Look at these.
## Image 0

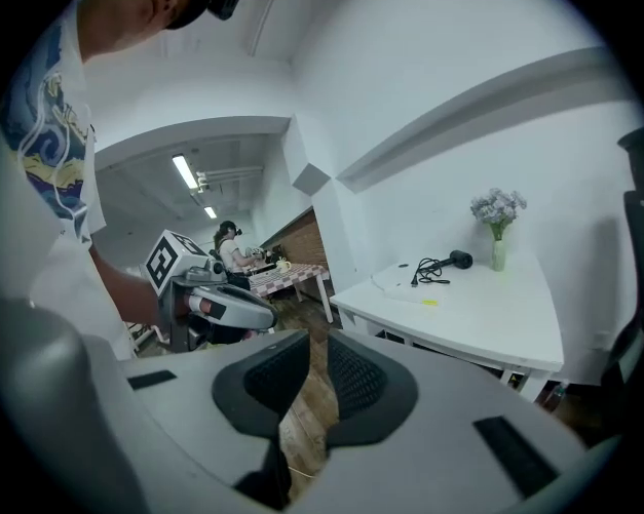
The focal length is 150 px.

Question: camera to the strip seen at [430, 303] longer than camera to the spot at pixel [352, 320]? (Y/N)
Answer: N

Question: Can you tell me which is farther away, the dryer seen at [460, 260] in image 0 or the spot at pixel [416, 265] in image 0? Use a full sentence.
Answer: Of the dryer seen at [460, 260] in image 0 and the spot at pixel [416, 265] in image 0, the more remote from the camera is the spot at pixel [416, 265] in image 0.

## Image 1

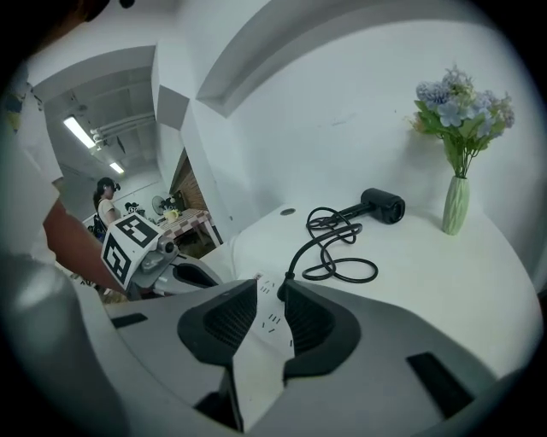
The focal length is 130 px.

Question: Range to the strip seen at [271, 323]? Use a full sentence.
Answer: The camera depth at the strip seen at [271, 323] is 14 centimeters.

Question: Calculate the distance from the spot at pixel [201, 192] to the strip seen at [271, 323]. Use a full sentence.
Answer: The distance of the spot at pixel [201, 192] from the strip seen at [271, 323] is about 113 centimeters.

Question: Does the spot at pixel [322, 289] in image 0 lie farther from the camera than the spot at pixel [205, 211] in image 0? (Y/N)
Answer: N

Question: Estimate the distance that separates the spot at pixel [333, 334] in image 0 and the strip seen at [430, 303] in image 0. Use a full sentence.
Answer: Measured point to point, the spot at pixel [333, 334] in image 0 and the strip seen at [430, 303] in image 0 are 52 centimeters apart.

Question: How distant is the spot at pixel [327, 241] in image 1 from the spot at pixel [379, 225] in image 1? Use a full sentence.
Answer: The distance of the spot at pixel [379, 225] in image 1 from the spot at pixel [327, 241] in image 1 is about 16 centimeters.

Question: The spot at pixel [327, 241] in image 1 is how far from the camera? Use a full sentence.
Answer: Seen from the camera, the spot at pixel [327, 241] in image 1 lies at a depth of 29 centimeters.

